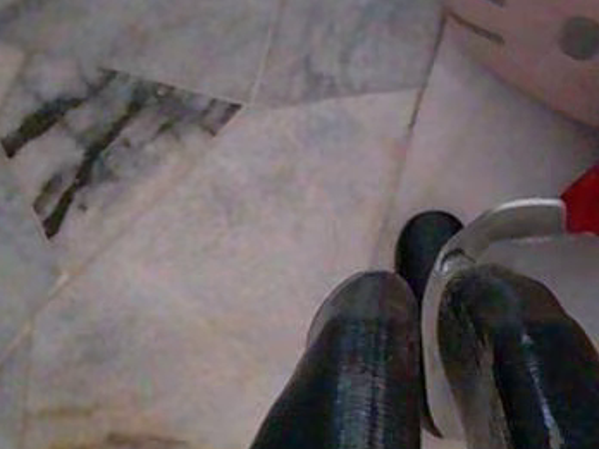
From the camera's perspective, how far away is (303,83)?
24.70 inches

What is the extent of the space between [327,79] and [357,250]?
0.154 metres

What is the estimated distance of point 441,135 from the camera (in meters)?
0.611

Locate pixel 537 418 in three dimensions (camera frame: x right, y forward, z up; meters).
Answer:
(0.022, 0.060, -0.018)

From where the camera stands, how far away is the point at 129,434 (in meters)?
0.638

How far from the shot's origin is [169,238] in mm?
640

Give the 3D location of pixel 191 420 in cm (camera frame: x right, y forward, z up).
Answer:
(-9.7, 63.3, -17.8)

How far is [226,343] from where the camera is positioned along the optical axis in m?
0.632

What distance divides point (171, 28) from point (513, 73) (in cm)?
30.6

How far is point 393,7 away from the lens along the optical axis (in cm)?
61.9

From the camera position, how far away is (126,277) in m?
0.644

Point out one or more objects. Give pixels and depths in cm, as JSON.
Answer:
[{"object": "marble floor", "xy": [86, 183], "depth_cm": 65.1}]

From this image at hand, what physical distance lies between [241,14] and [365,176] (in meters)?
0.182

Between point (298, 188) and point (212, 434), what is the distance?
23.5cm

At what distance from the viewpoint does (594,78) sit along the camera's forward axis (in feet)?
1.596
